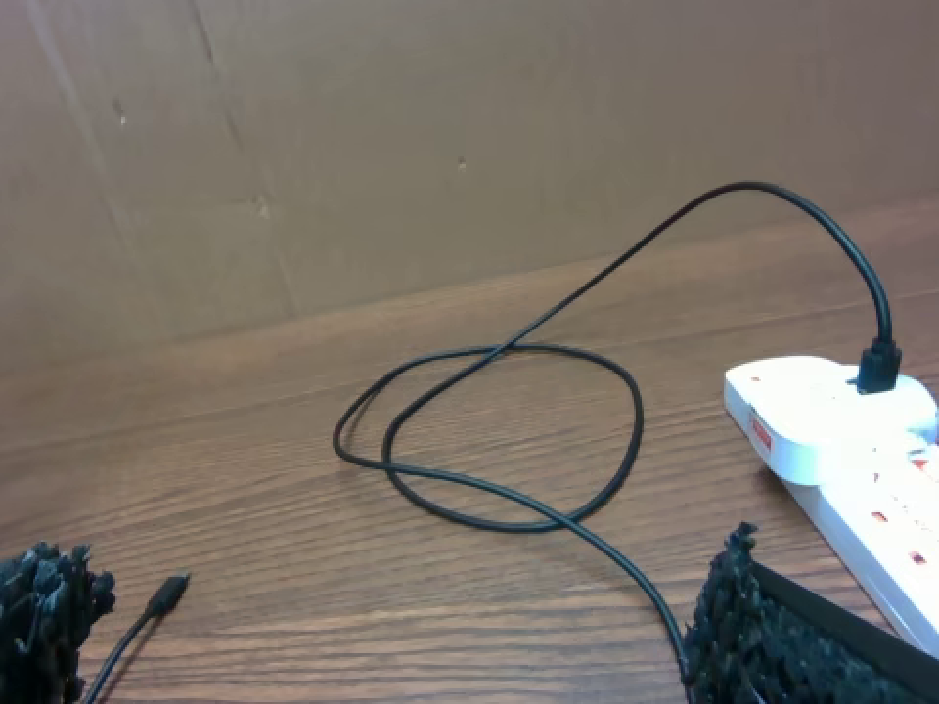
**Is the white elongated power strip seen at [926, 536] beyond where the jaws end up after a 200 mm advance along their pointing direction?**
No

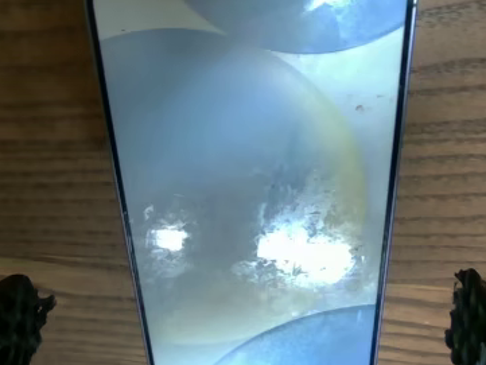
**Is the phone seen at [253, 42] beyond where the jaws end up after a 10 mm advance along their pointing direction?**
Yes

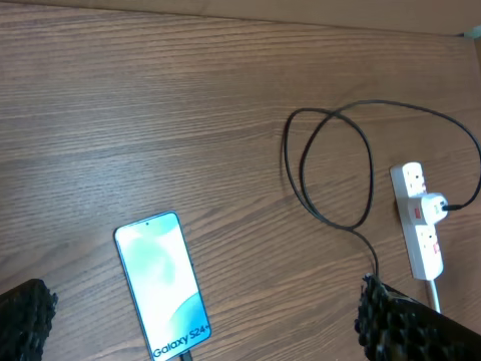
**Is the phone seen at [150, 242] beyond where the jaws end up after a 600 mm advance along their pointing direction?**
No

